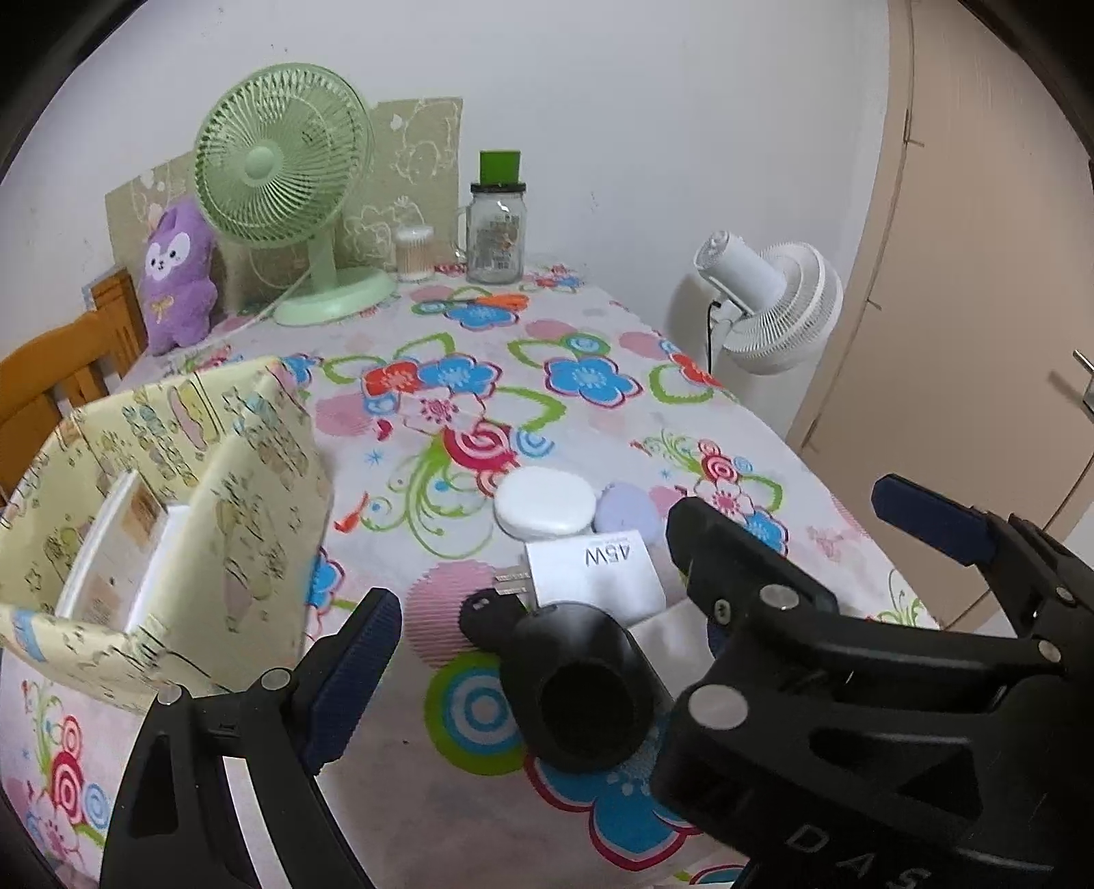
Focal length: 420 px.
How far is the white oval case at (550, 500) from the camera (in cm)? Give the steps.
Actual span ~ 5.5 cm
Opposite edges: (494, 507), (595, 496)
Apparent span = sqrt((595 - 494)**2 + (507 - 496)**2) = 102 px
Depth = focal length * actual span / apparent span = 420 * 5.5 / 102 = 22.6 cm
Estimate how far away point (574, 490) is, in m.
0.23
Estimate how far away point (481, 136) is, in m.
0.47
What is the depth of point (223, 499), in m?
0.11
